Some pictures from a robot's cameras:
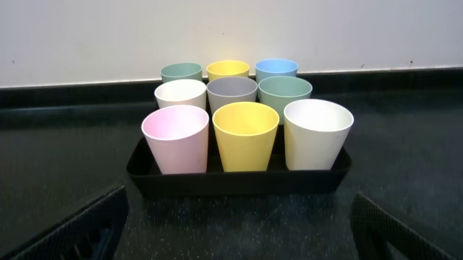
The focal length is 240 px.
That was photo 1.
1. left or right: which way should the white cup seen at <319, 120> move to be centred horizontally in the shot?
Left.
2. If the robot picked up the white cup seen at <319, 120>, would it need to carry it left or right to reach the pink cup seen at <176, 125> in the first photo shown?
Left.
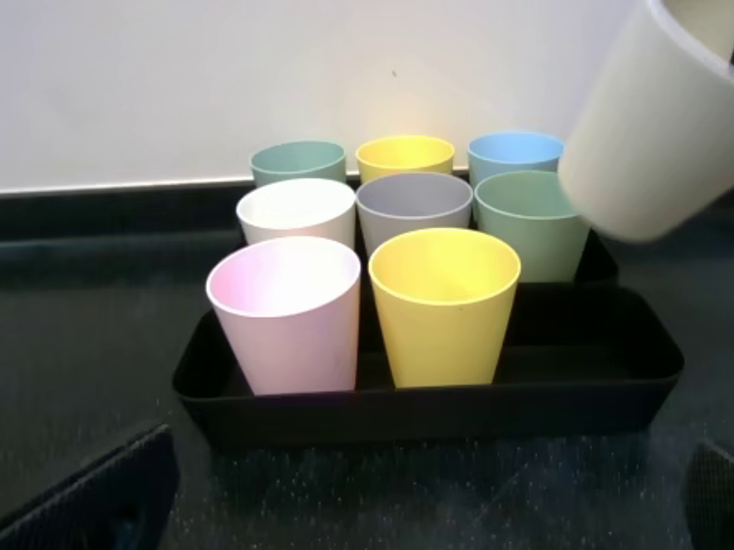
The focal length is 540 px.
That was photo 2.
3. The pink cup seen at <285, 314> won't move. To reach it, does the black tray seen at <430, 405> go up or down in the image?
Up.
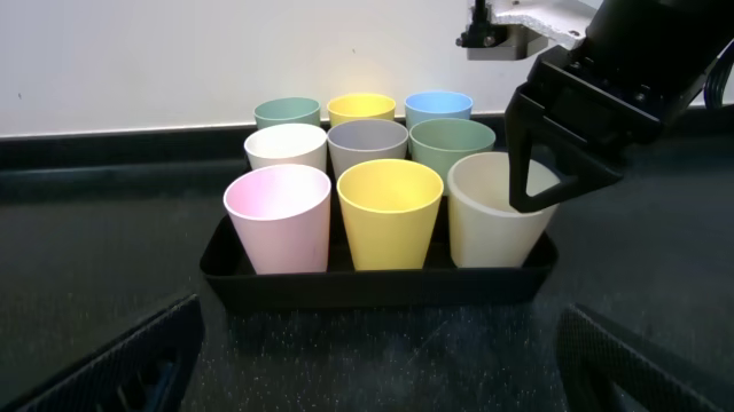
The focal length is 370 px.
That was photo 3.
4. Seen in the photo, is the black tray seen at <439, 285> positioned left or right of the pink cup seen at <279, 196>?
Right.
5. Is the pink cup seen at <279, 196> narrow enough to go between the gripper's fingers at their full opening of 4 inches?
Yep.
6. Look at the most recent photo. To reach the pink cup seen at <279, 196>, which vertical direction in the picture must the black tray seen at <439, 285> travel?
Up.
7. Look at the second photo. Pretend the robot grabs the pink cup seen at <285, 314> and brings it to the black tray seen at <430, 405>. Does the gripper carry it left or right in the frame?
Right.
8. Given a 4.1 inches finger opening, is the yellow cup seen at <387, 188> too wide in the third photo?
Nope.
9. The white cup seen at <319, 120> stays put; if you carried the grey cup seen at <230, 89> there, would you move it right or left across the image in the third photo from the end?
Right.
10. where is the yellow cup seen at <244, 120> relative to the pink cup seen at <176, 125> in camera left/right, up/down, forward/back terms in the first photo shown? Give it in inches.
3.5 inches to the right; 0.3 inches up; 0.2 inches back.
